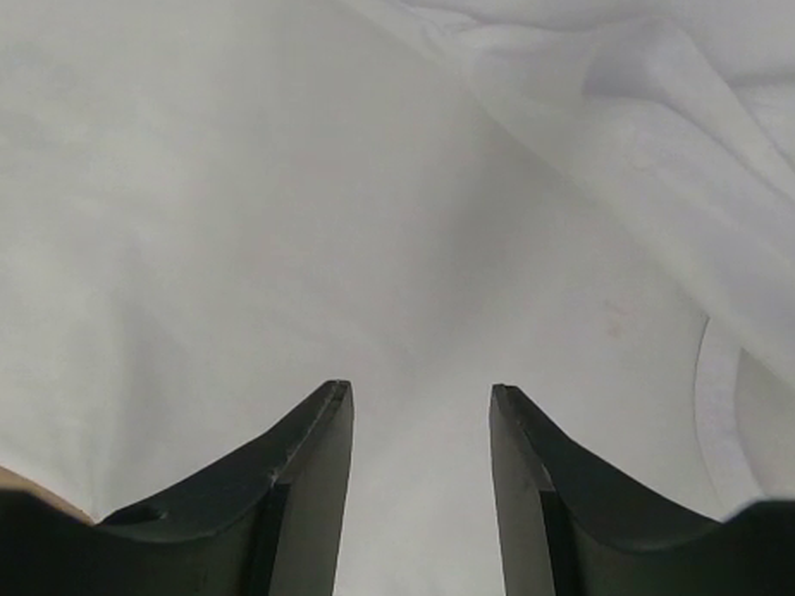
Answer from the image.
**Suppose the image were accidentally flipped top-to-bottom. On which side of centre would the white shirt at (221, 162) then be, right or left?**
Left

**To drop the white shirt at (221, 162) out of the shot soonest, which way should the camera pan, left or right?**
Right

